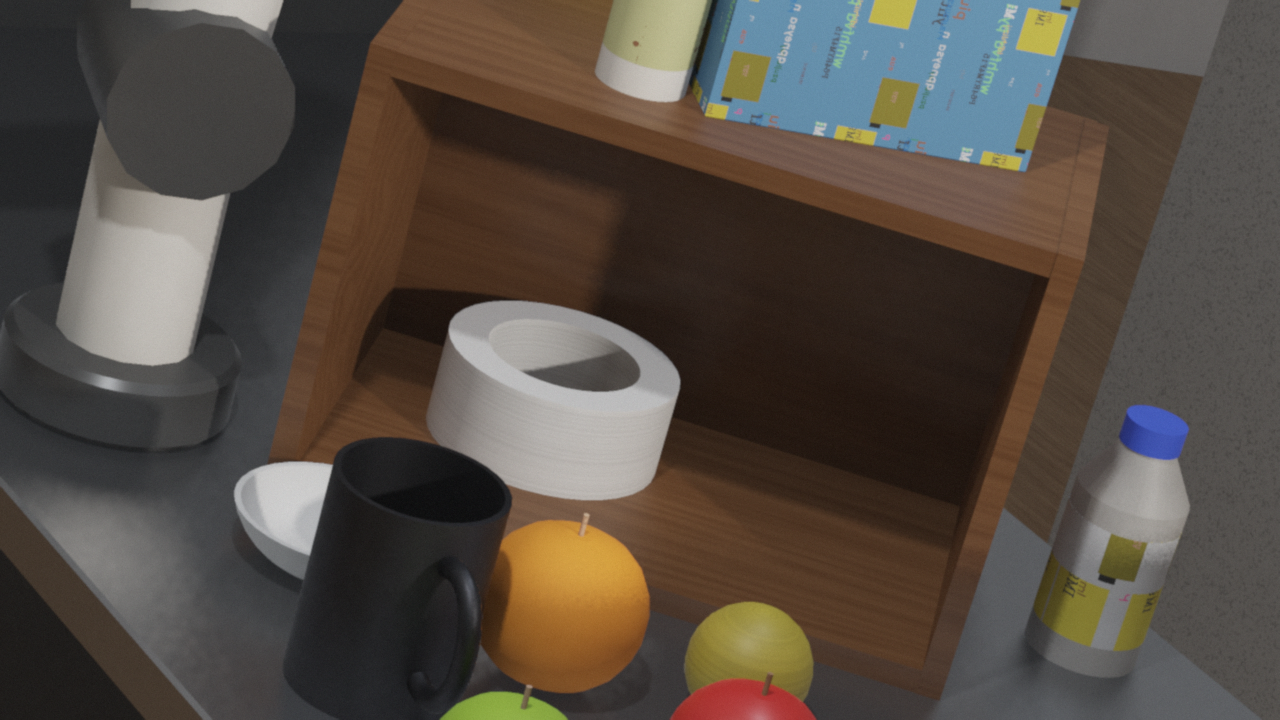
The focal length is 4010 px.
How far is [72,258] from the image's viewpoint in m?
1.871

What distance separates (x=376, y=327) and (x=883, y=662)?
1.089 ft

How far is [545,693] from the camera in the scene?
1759mm

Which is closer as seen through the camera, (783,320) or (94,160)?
(94,160)

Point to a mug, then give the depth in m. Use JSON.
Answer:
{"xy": [396, 581], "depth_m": 1.664}

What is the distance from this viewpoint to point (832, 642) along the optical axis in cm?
184.7

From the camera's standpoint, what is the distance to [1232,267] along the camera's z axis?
4.001 meters

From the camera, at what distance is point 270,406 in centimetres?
194.9

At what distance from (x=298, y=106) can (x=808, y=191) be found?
0.616 meters

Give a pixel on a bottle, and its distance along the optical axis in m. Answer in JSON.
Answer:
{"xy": [1113, 549], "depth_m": 1.885}

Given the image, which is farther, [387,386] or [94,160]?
[387,386]

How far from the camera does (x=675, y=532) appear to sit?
6.265 feet

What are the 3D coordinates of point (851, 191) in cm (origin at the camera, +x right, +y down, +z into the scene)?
(9.3, -7.4, 176.6)

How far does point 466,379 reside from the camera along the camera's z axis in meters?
1.910

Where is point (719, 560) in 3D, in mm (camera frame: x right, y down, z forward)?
(38, 95, 1895)

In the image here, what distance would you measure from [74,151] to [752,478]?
44.2cm

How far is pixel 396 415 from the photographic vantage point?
6.390 ft

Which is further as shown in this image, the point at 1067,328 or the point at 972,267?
the point at 1067,328
